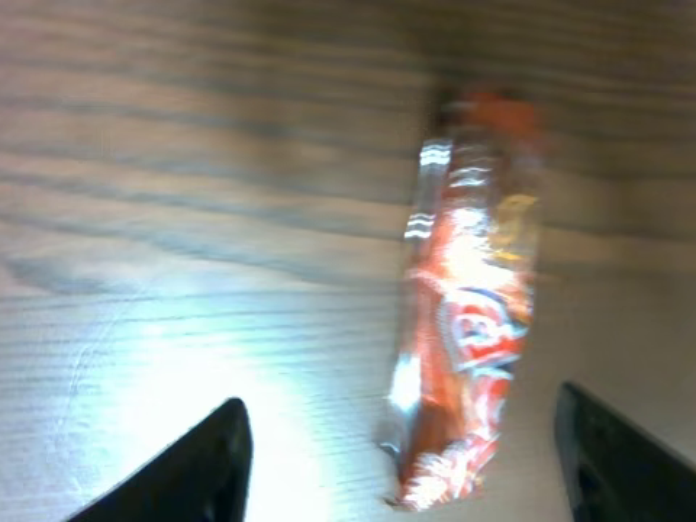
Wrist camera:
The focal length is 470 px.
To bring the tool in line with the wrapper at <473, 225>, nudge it right.
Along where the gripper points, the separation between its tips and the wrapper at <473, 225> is 9.3 centimetres.
